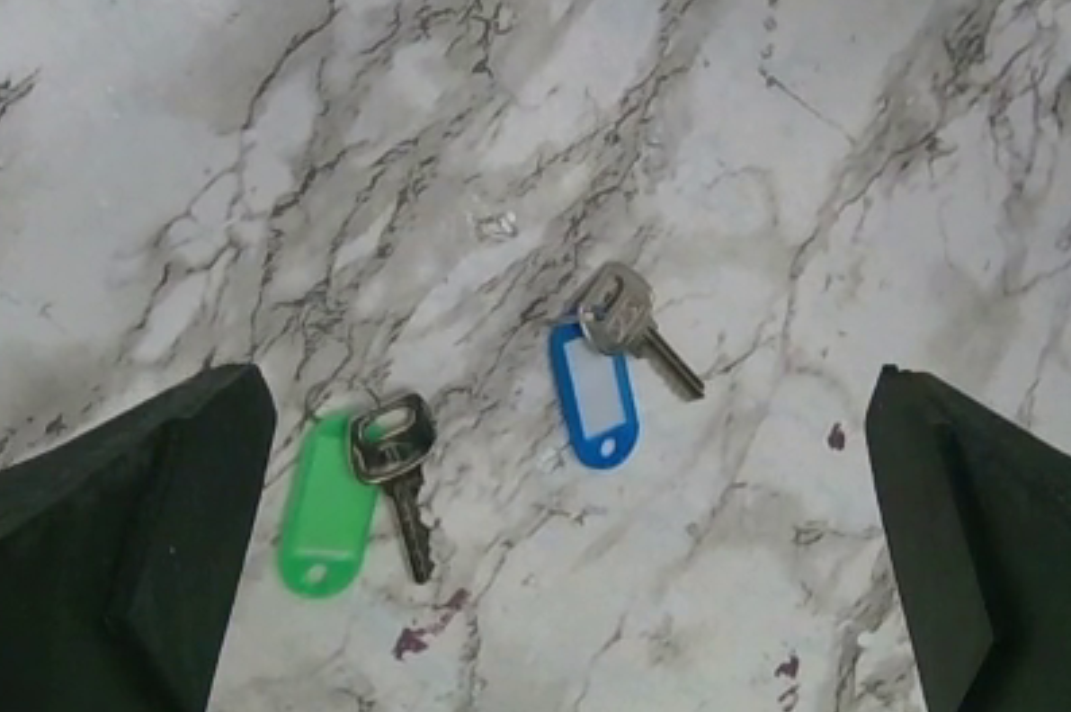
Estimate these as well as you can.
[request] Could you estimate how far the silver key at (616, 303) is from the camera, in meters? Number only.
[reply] 0.305
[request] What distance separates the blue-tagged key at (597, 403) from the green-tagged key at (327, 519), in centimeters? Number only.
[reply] 8.1
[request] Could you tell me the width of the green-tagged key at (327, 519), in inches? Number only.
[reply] 0.8
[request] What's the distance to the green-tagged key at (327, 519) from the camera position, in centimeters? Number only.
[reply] 27.0
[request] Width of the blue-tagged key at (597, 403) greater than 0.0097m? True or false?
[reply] True.
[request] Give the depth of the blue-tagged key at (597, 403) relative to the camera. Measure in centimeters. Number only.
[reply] 30.6
